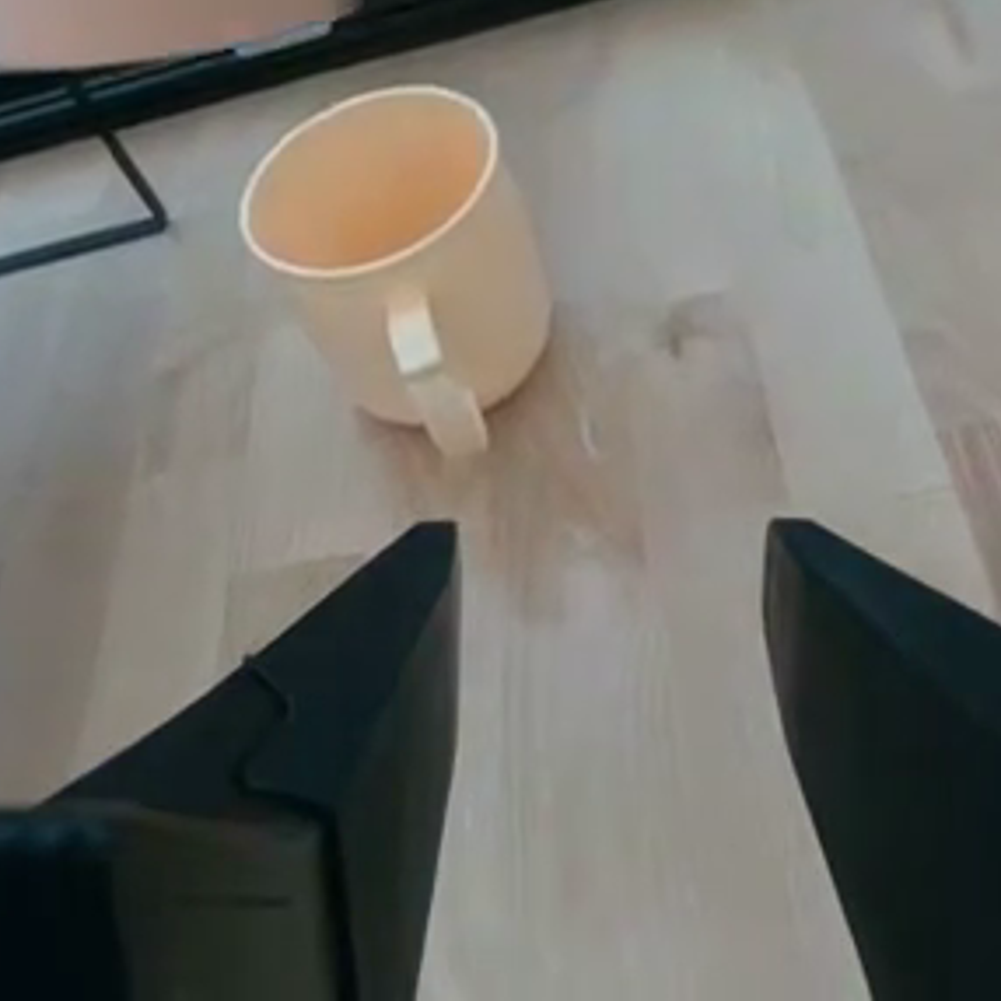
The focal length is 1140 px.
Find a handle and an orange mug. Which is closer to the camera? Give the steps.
Handle: at (446, 404), depth ≈ 33.6 cm
Orange mug: at (383, 211), depth ≈ 40.4 cm
Depths: 33.6 < 40.4
Closer: handle
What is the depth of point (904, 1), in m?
0.485
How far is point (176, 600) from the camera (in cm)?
38.8
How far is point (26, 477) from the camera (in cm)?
44.7
